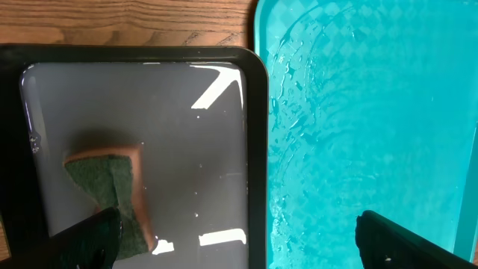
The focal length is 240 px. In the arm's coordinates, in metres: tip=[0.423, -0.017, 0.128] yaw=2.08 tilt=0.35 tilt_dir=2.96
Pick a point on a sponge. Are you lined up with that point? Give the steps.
Sponge: at (112, 190)
Going straight down, the gripper lands at: (206, 146)
Gap right in the picture ≈ -0.075 m
Gap up in the picture ≈ -0.025 m
Picture right, in the arm's axes = (cos(yaw), sin(yaw)) = (cos(2.08), sin(2.08)) = (-0.487, 0.873)
Picture up, in the arm's axes = (-sin(yaw), cos(yaw)) = (-0.873, -0.487)
Move = gap right × picture right + gap up × picture up = -0.075 × (-0.487, 0.873) + (-0.025) × (-0.873, -0.487) = (0.058, -0.053) m
New position = tip + move = (0.423, -0.017) + (0.058, -0.053) = (0.481, -0.070) m
Length of the move = √(0.058² + (-0.053)²) = 0.079 m
Lined up (within 0.02 m)? 0.079 ≥ 0.02, so no
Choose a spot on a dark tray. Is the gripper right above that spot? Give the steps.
Dark tray: at (187, 134)
Going straight down, the gripper lands at: (206, 146)
Gap right in the picture ≈ -0.016 m
Gap up in the picture ≈ 0.011 m
Picture right, in the arm's axes = (cos(yaw), sin(yaw)) = (cos(2.08), sin(2.08)) = (-0.487, 0.873)
Picture up, in the arm's axes = (-sin(yaw), cos(yaw)) = (-0.873, -0.487)
Move = gap right × picture right + gap up × picture up = -0.016 × (-0.487, 0.873) + 0.011 × (-0.873, -0.487) = (-0.002, -0.019) m
New position = tip + move = (0.423, -0.017) + (-0.002, -0.019) = (0.421, -0.036) m
Length of the move = √((-0.002)² + (-0.019)²) = 0.019 m
Lined up (within 0.02 m)? 0.019 < 0.02, so yes
